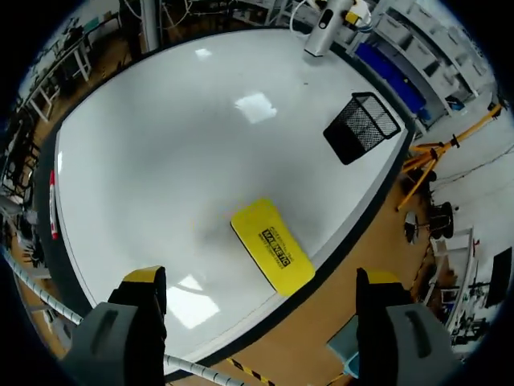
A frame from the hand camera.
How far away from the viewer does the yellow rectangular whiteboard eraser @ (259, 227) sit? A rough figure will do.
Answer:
Roughly 18 centimetres
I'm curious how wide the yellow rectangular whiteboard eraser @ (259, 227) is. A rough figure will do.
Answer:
Roughly 5 centimetres
